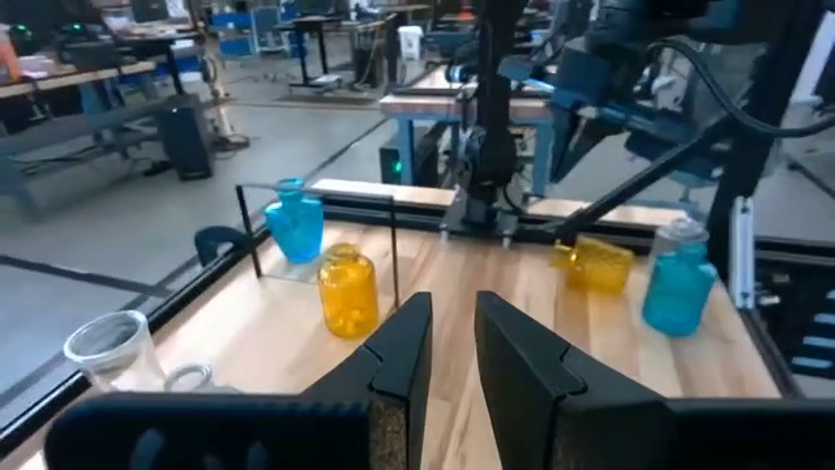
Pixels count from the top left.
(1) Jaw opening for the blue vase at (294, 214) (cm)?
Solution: About 8.4 cm, judging by the image.
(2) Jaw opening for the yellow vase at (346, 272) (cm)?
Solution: About 5.9 cm, judging by the image.
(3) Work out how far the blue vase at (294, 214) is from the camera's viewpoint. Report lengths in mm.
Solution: Somewhere near 641 mm.
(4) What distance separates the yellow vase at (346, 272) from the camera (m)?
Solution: Depth: 0.438 m.
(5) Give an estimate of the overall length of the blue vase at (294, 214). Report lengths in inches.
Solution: 5.3 in or so.
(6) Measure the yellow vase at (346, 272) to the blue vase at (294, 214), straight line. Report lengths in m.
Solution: Around 0.244 m, point to point.
